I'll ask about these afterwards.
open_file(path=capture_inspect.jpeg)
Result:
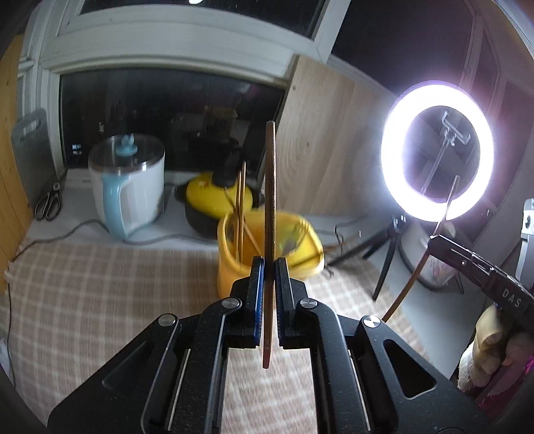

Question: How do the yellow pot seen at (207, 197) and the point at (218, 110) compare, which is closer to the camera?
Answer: The yellow pot seen at (207, 197)

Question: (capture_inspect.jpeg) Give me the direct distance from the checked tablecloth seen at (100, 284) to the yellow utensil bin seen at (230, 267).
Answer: 255 mm

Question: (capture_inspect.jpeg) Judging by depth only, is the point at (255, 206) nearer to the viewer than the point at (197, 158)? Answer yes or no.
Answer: Yes

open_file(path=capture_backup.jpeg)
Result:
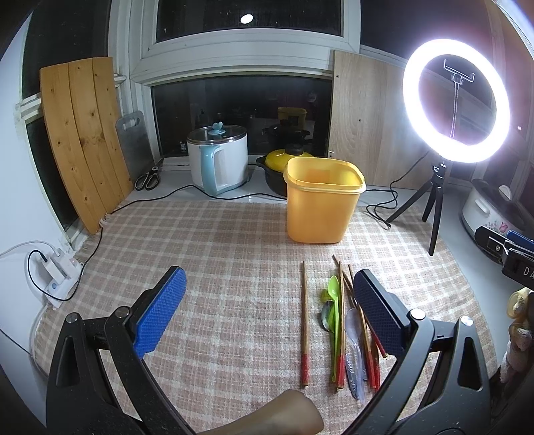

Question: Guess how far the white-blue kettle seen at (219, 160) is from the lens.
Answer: 491 mm

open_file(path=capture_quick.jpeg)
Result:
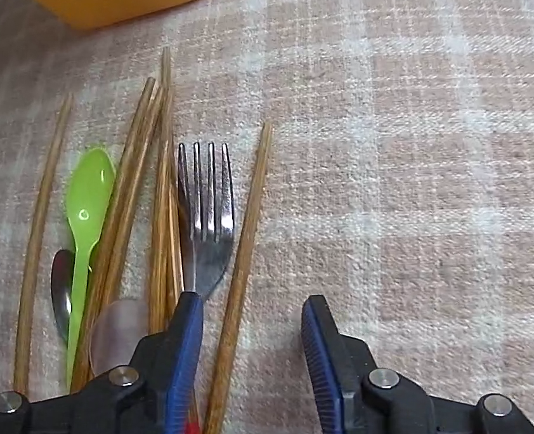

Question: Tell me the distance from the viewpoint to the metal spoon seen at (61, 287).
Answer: 157 mm

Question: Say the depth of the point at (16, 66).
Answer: 229 mm

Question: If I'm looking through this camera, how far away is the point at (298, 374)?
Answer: 134 mm

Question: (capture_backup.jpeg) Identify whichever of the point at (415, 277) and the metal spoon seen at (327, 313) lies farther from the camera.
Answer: The point at (415, 277)

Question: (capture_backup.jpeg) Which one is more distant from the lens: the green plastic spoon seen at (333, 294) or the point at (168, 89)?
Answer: The point at (168, 89)

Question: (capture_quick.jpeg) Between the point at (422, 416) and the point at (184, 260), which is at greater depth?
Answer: The point at (184, 260)

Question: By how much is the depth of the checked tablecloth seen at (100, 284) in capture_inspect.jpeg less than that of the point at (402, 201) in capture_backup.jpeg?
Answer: 303 mm

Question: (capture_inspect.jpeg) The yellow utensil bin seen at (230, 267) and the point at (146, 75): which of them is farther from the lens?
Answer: The point at (146, 75)

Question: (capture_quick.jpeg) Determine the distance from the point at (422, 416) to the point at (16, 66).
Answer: 308 mm

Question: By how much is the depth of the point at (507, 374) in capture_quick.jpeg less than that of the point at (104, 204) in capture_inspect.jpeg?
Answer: 147 mm

